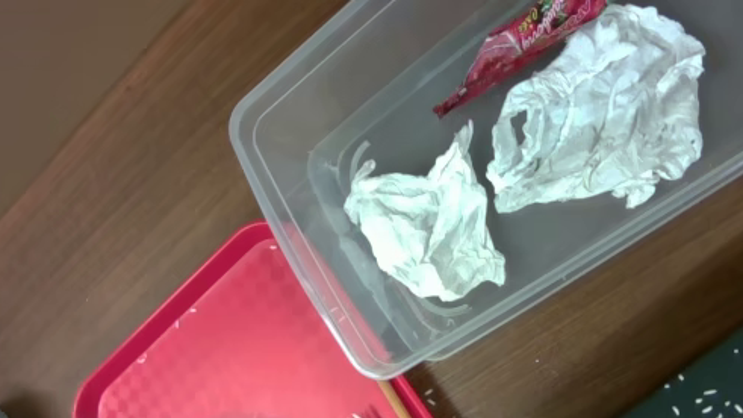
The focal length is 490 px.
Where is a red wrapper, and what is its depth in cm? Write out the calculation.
Position in the image: (513, 46)
Edge pixels: (500, 28), (525, 64)
Size in the image = sqrt((525 - 500)**2 + (64 - 28)**2) = 44 px
True size ~ 3.0 cm
Distance = focal length * true size / size in the image = 490 * 3.0 / 44 = 33.4 cm
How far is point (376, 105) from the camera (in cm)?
36.1
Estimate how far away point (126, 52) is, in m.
0.440
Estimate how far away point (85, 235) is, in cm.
46.1
